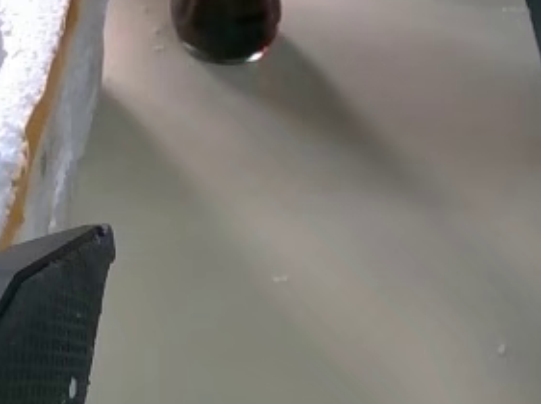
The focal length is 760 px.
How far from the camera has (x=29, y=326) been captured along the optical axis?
76 mm

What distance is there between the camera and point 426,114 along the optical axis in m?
0.365

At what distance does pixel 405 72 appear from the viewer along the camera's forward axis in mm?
383

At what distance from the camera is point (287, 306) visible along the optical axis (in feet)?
0.943

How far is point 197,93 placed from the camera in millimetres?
352

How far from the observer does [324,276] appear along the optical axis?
298 mm

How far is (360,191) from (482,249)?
0.057m

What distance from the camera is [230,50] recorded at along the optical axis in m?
0.365

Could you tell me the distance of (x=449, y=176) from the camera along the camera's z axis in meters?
0.343

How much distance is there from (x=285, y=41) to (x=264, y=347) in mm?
172

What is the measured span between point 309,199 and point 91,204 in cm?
8.9

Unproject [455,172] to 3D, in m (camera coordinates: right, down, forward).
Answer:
(0.084, -0.014, 0.344)

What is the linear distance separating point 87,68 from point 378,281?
0.139 m

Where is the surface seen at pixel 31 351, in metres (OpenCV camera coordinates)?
(-0.023, 0.015, 0.076)

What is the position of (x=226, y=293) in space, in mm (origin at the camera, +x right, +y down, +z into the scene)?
(-16, 34, 287)

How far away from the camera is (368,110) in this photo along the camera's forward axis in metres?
0.362

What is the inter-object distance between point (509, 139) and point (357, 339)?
14.2 centimetres
